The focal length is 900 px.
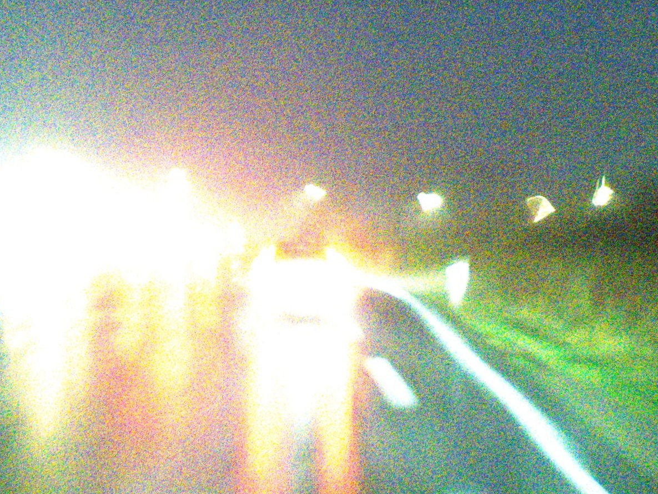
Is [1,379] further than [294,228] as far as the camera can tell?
No

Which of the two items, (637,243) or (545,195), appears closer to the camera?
(637,243)

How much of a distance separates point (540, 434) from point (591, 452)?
709 mm

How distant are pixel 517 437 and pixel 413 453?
1.00 metres

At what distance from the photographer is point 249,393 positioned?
866cm

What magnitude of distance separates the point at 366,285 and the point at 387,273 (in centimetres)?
3168

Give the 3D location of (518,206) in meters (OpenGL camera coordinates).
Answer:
(7.19, 1.47, -33.78)

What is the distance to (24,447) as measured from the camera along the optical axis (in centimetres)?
650

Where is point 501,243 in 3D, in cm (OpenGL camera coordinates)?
(638, 13, -3304)

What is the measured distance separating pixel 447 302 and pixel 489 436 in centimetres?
1534

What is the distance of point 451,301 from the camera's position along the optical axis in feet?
72.2

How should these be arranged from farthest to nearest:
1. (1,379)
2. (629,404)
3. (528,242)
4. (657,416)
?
(528,242), (1,379), (629,404), (657,416)

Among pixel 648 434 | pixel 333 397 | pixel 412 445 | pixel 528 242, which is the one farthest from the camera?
pixel 528 242

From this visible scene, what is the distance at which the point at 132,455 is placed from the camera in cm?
626

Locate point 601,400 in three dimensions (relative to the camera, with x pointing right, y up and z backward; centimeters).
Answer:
(269, -144, -880)

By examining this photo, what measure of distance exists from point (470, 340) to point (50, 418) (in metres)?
6.82

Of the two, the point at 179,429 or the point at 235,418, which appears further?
the point at 235,418

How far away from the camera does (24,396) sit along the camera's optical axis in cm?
864

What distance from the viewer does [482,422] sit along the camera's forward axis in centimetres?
736

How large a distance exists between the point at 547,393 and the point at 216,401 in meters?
3.29

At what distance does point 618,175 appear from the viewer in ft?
82.3

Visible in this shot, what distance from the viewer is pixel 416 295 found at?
22813mm

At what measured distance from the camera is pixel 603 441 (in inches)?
270
